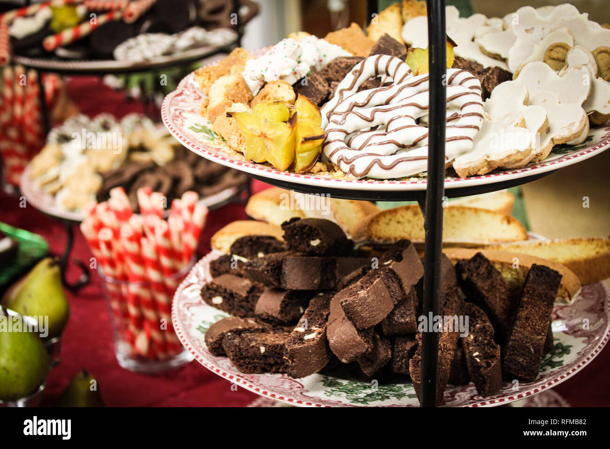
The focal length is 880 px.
What's the additional depth of the cookie platter in background at (118, 165) compared with the plain biscotti slice at (452, 225)?
a) 325 mm
b) 526 mm
c) 851 mm
=> a
Which has the lower depth value, the white iced cookie at (395, 119) or the candy cane striped straw bundle at (144, 262)?
a) the white iced cookie
b) the candy cane striped straw bundle
=> a
Find the distance between the white iced cookie at (395, 119) and the candy cane striped straw bundle at (144, 262).
a) 326 mm
b) 699 mm
c) 1499 mm
=> a
